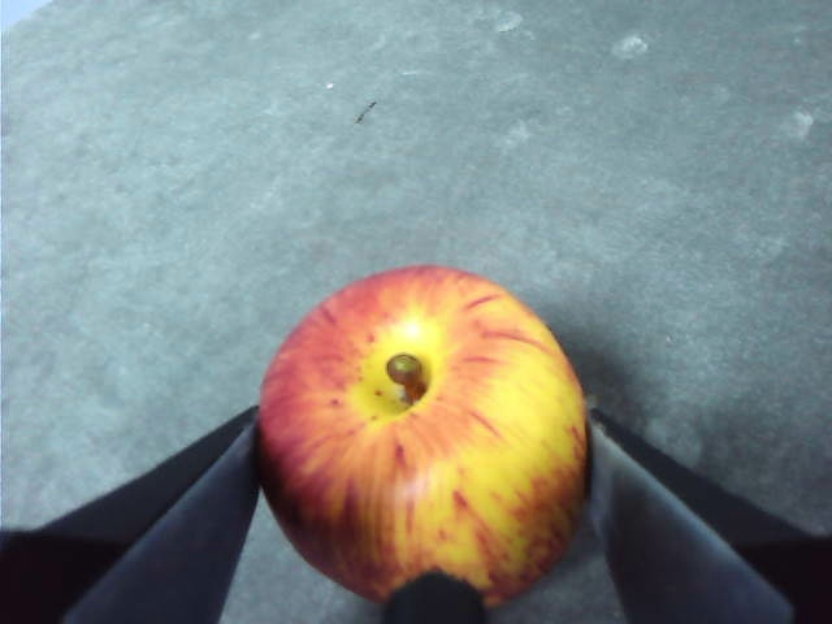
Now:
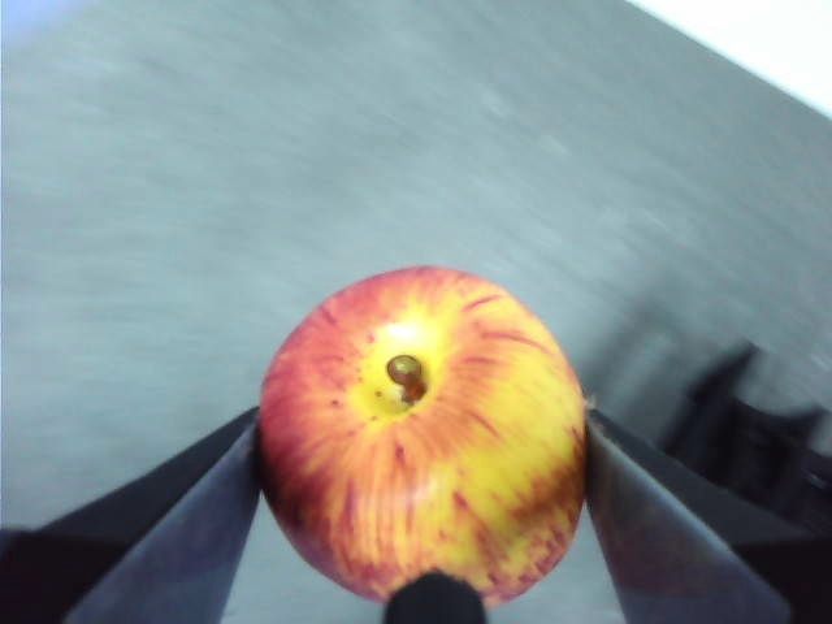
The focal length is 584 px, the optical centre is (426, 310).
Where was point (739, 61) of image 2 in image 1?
out of view
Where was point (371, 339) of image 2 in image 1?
moved
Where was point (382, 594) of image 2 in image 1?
moved
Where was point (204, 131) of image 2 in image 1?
[47, 185]
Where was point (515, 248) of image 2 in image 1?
[585, 227]
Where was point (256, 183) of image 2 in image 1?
[106, 237]
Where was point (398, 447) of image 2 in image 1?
moved
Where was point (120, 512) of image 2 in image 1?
on the gripper
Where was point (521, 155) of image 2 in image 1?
[563, 71]
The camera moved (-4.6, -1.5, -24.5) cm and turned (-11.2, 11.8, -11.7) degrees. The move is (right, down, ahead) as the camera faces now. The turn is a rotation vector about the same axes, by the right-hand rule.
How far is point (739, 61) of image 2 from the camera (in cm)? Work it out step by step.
Same point in image 1: out of view, so can't triangulate
Depth ≈ 53.4 cm
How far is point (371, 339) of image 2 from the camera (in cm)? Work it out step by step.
Same point in image 1: it moved, so can't triangulate
Depth ≈ 11.7 cm
